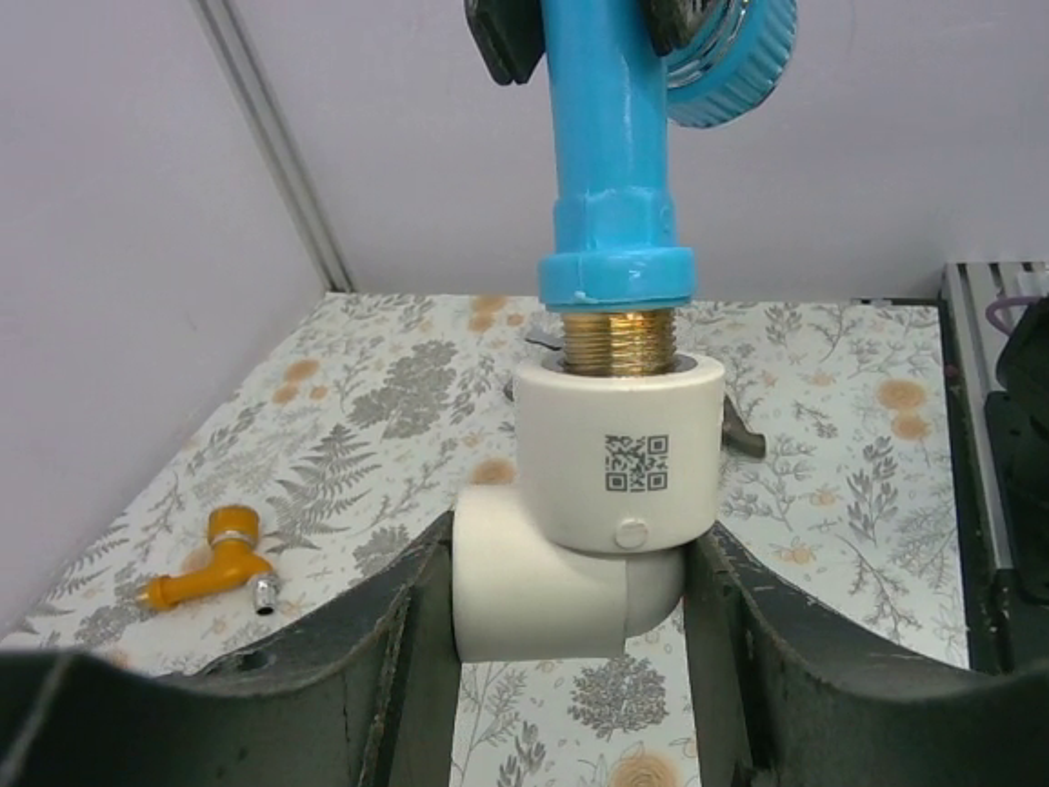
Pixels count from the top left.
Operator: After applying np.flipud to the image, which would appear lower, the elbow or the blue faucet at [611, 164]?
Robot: the blue faucet
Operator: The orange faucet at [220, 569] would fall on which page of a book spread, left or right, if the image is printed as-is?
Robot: left
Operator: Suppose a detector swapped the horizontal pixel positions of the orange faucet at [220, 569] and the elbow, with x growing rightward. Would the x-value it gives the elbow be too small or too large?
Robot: too small
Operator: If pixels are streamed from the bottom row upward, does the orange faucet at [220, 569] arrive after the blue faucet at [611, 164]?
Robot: no
